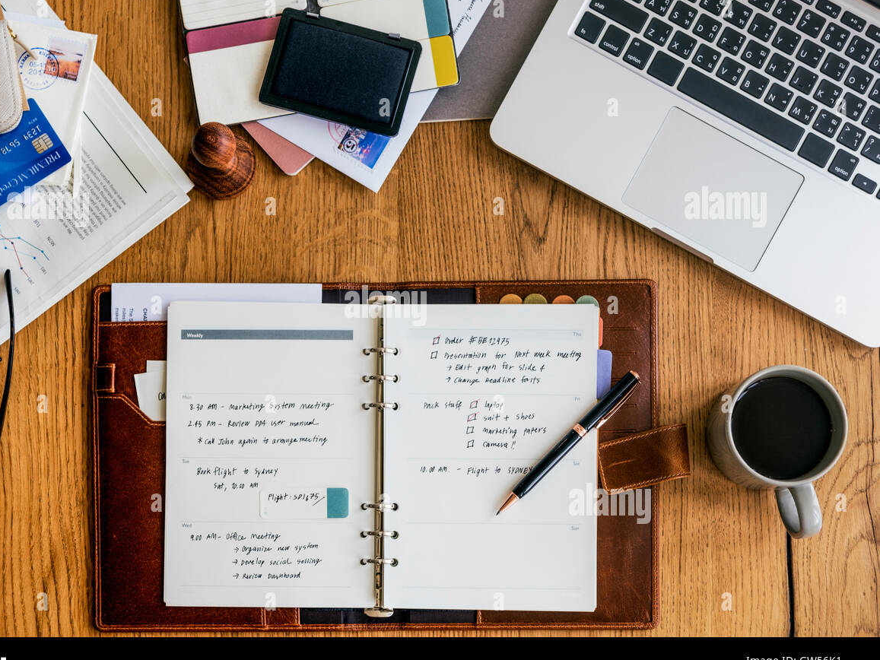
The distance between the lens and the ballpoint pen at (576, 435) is 46.3 cm.
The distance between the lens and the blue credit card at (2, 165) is 47.8 cm.
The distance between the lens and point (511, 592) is 46.8 cm.
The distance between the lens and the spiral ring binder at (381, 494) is 46.9 cm.
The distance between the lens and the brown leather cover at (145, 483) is 48.0 cm.
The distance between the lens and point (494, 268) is 49.1 cm.
